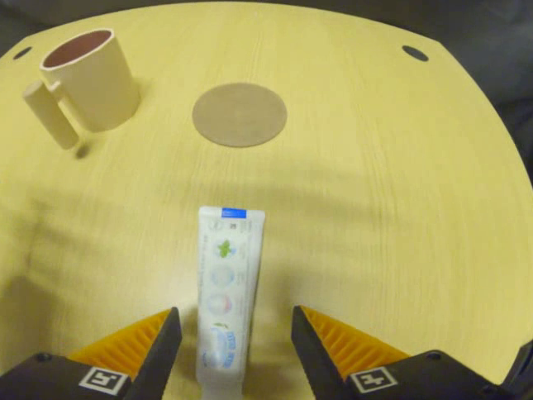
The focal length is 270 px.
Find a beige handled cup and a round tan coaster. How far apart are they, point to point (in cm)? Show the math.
Beige handled cup: at (84, 71), depth ≈ 17.2 cm
Round tan coaster: at (239, 112), depth ≈ 25.6 cm
Difference across the image ≈ 13.2 cm
Depth difference = 25.6 - 17.2 = 8.4 cm
Distance = sqrt(difference across the image^2 + depth difference^2) = sqrt(13.2^2 + 8.4^2) = 15.6 cm
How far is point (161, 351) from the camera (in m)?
0.102
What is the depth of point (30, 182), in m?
0.222
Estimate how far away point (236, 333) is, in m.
0.143
